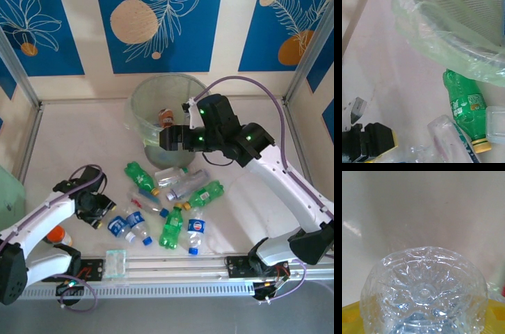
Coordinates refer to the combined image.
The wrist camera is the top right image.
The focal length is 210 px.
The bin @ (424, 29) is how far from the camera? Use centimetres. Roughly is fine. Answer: 16 cm
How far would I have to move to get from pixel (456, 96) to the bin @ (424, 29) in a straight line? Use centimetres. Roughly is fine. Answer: 24 cm
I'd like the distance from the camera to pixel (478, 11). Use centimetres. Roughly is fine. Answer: 31 cm
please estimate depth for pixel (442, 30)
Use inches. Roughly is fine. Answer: 6 in
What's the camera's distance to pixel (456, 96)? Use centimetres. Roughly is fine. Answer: 38 cm
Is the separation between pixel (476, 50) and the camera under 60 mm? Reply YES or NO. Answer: NO
